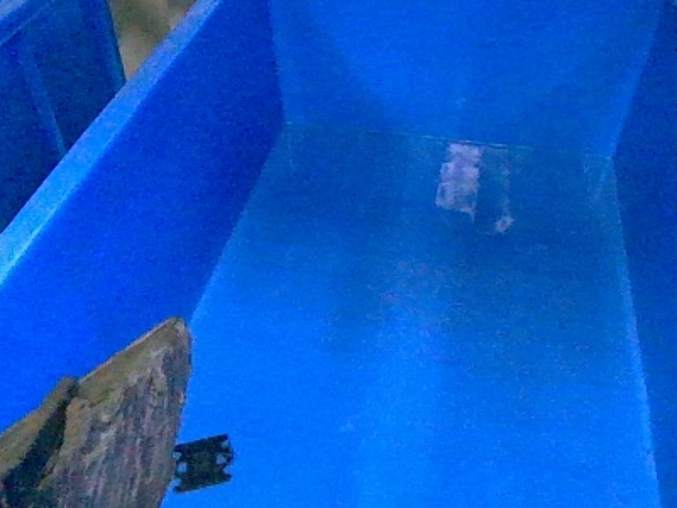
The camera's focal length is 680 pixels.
1. Using depth, how far is the bin @ (627, 43) from the surface at (608, 207)? Roughly is fine. Reply in plain English.
Straight-line distance, the bin @ (627, 43) to the surface at (608, 207): 14 cm.
2. Estimate the distance from the camera to the bin @ (627, 43). Roughly is fine. Reply in plain English.
Along the camera's viewing axis, the bin @ (627, 43) is 55 cm out.
3. What distance separates the surface at (65, 105) from the camera? Roughly is fine. Reply in plain English.
The range from the camera to the surface at (65, 105) is 53 cm.
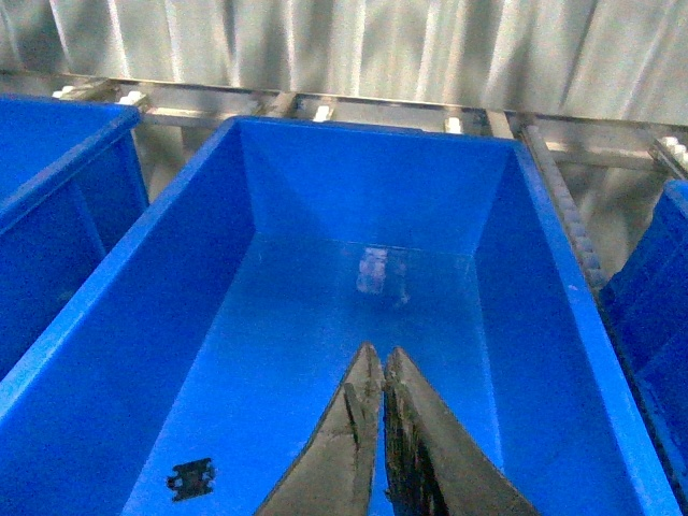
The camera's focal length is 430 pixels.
4. Using depth, how far is the surface at (96, 253) from the surface at (26, 217)? Roughly is fine. Reply in plain English.
Straight-line distance, the surface at (96, 253) to the surface at (26, 217): 10 cm.
5. Estimate the distance from the camera to the surface at (395, 243). Roughly is fine. Reply in plain English.
Along the camera's viewing axis, the surface at (395, 243) is 63 cm out.
6. What distance separates the surface at (302, 357) from the camera? Roughly is fine. Reply in plain English.
The range from the camera to the surface at (302, 357) is 47 cm.
